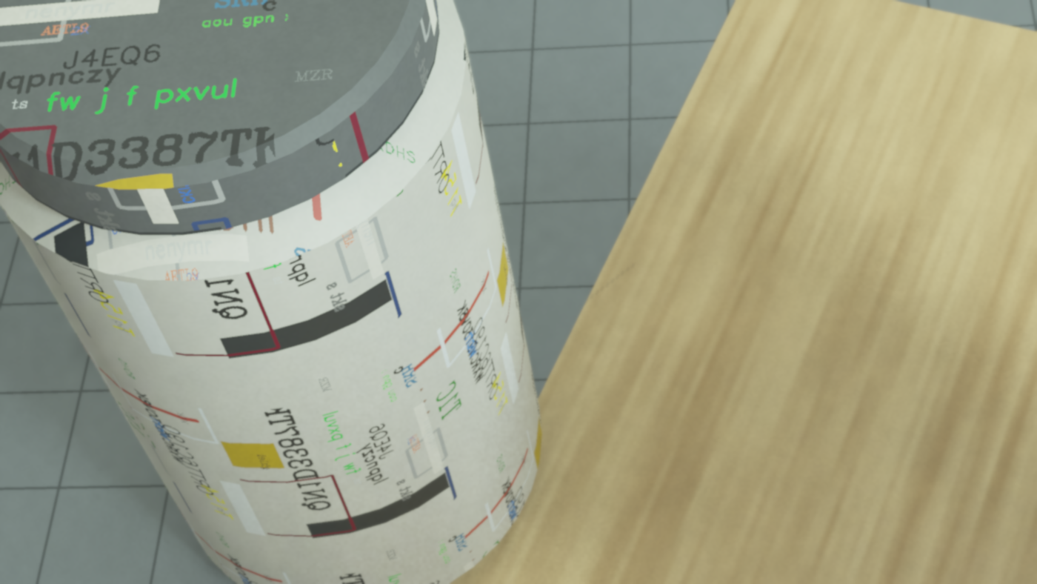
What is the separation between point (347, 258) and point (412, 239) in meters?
0.013

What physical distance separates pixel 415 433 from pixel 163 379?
4.9 cm

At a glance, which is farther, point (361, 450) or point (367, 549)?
point (367, 549)

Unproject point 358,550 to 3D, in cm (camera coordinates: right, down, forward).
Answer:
(-3.1, 5.0, 32.9)

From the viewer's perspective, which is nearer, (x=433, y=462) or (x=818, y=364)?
(x=433, y=462)

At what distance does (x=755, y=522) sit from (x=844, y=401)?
3.6cm

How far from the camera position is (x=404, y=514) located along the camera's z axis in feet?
1.065

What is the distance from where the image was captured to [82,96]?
25.2 cm

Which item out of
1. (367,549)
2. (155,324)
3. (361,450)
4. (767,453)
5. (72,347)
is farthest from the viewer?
(72,347)

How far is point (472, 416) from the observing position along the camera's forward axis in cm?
31.8

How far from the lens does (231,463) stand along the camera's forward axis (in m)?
0.303

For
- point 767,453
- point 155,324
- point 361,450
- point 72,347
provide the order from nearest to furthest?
point 155,324, point 361,450, point 767,453, point 72,347

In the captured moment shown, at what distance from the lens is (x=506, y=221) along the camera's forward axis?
16.35 inches

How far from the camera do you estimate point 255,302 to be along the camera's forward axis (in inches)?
10.27

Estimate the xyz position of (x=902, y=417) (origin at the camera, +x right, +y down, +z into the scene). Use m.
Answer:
(0.084, 0.028, 0.370)

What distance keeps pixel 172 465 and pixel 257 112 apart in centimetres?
9.6

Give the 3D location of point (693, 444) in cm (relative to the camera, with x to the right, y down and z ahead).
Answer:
(3.9, 3.4, 37.3)

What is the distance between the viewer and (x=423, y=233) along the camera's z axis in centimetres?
27.2

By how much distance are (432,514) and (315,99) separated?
0.111 m

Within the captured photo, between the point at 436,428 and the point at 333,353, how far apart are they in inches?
1.55

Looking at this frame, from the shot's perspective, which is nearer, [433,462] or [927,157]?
[433,462]

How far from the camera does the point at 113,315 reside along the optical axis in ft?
0.884

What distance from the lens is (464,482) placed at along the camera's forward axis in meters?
0.330
